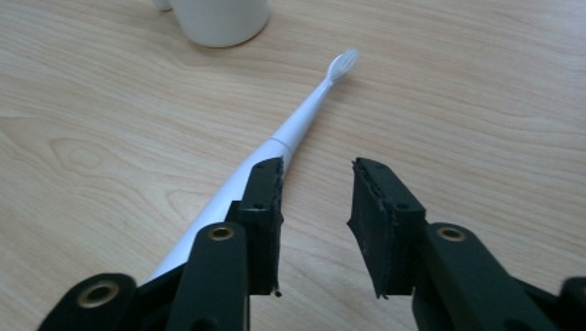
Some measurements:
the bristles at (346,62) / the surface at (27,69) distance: 25.4 cm
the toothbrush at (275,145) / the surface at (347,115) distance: 5.5 cm
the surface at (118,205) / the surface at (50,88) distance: 13.3 cm
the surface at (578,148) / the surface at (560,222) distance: 4.9 cm
